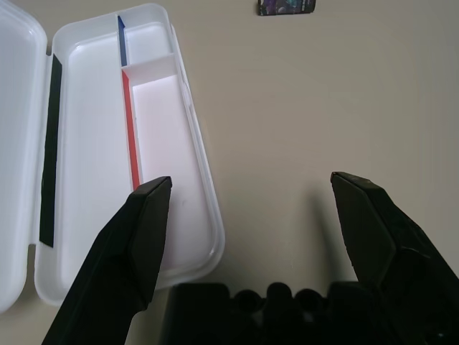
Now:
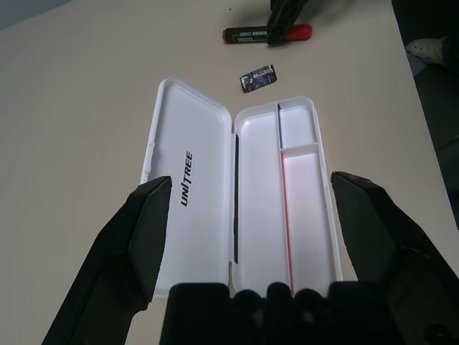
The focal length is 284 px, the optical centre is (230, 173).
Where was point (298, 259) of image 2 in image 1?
hidden
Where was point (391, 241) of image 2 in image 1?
on the gripper
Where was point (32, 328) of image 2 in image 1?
out of view
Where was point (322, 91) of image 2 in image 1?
[383, 47]
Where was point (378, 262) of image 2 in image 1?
on the gripper
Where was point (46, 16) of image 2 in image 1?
out of view
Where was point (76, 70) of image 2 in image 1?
out of view
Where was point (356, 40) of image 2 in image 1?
out of view
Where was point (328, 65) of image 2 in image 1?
[402, 12]
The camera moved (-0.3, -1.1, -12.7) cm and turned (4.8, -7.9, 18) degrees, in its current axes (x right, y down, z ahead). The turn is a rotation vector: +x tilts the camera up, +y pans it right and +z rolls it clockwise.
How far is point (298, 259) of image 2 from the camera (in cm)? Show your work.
In image 1: hidden, so can't triangulate
Estimated depth ≈ 23.6 cm
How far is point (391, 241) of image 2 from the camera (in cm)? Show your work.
In image 1: it moves with the camera, so can't triangulate
Estimated depth ≈ 7.7 cm
